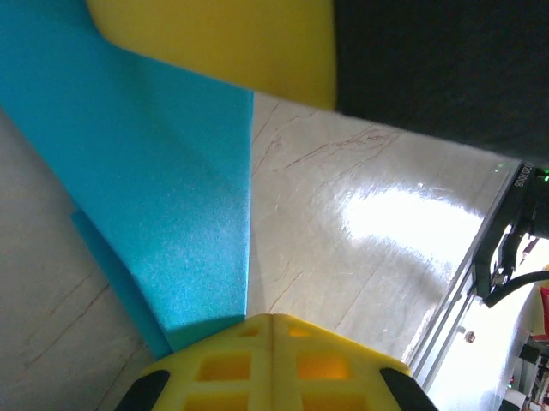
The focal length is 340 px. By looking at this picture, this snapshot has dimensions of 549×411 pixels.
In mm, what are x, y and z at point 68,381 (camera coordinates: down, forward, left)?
(32, 61, 37)

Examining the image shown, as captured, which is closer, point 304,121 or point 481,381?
point 304,121

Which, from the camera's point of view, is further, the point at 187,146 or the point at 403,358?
the point at 403,358

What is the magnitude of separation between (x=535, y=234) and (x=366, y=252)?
23.9 centimetres

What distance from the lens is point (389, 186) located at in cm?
12.9

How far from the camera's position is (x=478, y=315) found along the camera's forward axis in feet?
0.99

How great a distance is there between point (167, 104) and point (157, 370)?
5.0 cm

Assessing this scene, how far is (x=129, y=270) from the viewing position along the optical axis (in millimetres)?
63

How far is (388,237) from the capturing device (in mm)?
139

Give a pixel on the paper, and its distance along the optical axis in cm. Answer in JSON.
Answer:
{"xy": [163, 197], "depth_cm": 6.5}

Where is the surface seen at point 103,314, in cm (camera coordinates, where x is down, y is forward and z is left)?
(2.0, 6.3, 3.1)

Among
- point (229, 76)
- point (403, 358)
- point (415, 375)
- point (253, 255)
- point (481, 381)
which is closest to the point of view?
point (229, 76)

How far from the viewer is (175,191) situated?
66 mm

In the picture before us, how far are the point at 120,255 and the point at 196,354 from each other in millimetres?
26

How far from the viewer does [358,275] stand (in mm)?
129

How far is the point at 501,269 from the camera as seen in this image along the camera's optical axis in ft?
0.90

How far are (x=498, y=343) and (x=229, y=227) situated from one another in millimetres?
489

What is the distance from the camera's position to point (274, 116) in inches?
3.20
